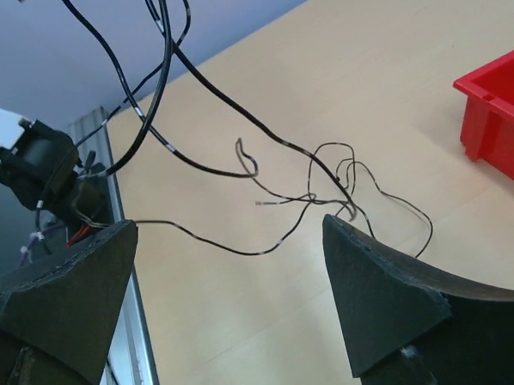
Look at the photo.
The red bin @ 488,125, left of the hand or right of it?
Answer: right
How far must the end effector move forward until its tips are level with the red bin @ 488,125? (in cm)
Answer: About 14.1 cm.
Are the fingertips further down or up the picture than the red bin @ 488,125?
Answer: Down.
